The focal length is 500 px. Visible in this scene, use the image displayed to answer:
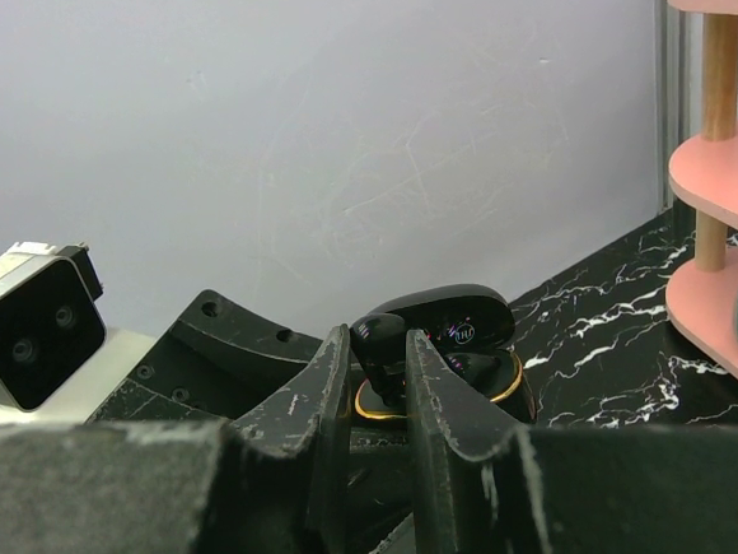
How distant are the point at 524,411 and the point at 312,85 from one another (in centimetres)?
46.3

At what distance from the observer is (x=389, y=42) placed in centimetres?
53.1

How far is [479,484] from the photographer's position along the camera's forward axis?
45mm

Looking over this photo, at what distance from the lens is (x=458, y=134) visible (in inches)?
23.80

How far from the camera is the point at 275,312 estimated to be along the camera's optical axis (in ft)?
2.038

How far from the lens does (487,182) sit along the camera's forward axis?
64.7cm

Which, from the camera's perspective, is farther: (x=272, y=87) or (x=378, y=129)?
(x=378, y=129)

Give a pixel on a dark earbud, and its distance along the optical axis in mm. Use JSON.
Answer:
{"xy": [381, 333], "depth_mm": 145}

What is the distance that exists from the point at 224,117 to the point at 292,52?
0.094 m

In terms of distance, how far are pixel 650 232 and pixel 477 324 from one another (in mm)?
672

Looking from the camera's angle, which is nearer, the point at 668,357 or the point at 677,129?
the point at 668,357

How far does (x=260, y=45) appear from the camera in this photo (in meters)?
0.490

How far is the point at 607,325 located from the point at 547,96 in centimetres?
29.7

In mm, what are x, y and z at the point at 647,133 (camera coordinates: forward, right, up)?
(705, 404, 209)

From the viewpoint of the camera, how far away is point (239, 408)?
191 mm

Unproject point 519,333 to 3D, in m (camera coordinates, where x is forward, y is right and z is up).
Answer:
(0.637, 0.195, -0.072)

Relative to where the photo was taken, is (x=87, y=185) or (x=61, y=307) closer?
(x=61, y=307)

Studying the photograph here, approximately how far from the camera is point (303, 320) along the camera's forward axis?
2.098 feet
